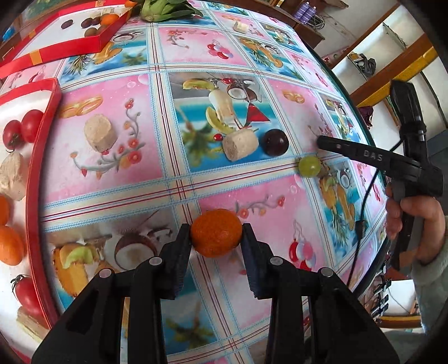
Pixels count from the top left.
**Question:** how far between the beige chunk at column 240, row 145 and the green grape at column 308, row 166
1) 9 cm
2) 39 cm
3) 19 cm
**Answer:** 1

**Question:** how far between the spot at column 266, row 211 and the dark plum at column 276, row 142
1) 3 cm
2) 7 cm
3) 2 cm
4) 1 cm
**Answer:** 2

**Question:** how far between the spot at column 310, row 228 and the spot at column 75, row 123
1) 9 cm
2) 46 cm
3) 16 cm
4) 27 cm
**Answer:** 4

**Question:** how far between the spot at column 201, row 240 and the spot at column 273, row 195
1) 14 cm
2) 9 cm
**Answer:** 2

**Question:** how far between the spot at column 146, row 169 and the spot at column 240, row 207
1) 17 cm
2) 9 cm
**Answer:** 2

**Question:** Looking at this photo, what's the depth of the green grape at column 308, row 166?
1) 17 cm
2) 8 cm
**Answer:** 1

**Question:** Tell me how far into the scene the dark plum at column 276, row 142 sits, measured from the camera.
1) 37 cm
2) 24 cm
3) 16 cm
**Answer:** 3

